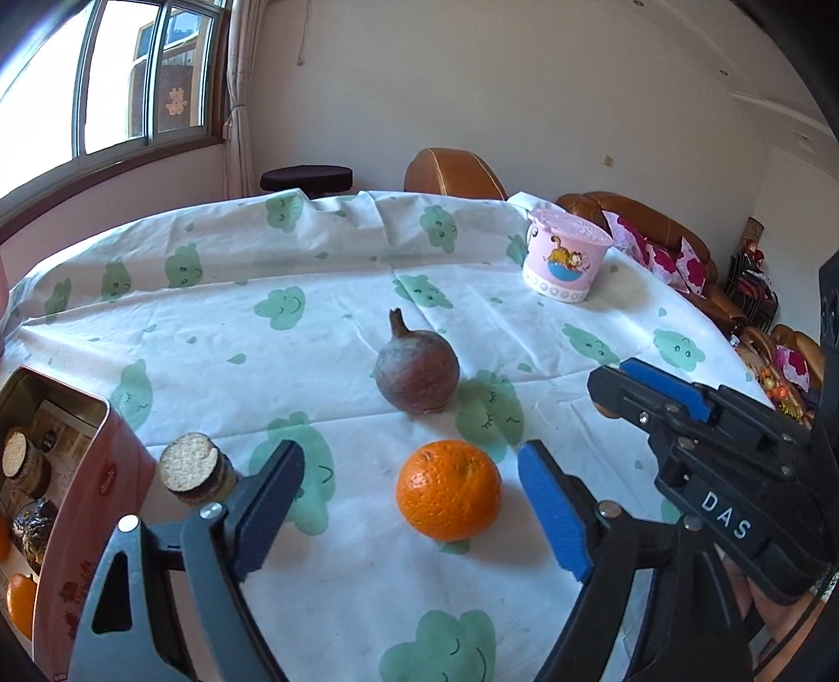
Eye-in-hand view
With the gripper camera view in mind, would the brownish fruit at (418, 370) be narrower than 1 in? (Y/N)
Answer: N
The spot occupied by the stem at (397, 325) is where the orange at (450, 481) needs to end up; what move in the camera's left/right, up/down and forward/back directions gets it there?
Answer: left 0.9 in / up 2.6 in / forward 2.0 in
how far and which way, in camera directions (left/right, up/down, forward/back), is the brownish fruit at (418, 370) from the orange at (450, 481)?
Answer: left 0.5 in / up 1.7 in / forward 1.7 in
